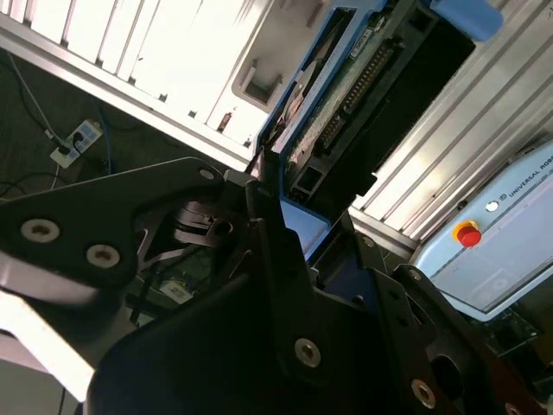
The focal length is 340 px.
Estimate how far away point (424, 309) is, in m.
0.113
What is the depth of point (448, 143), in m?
0.464
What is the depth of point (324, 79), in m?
0.138
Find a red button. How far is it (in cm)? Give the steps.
Position in the image: (469, 235)
Edges: (461, 228), (476, 244)
Apparent span = sqrt((476 - 461)**2 + (244 - 228)**2) = 22 px
Real span ~ 3.0 cm
Depth = focal length * real span / apparent span = 340 * 3.0 / 22 = 46.4 cm
